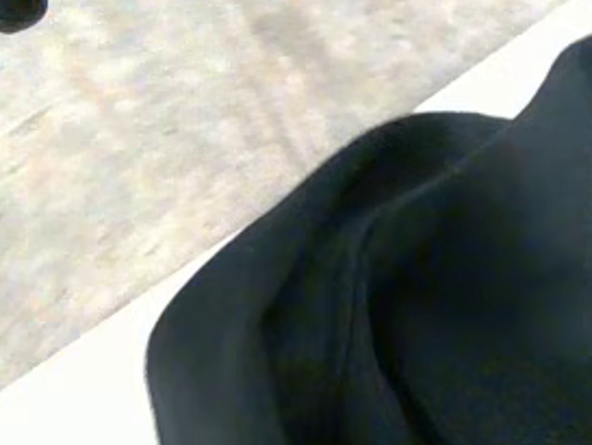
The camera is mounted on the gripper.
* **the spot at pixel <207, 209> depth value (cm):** 61.8
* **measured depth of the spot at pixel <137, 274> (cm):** 60.7
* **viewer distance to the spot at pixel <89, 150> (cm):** 57.7
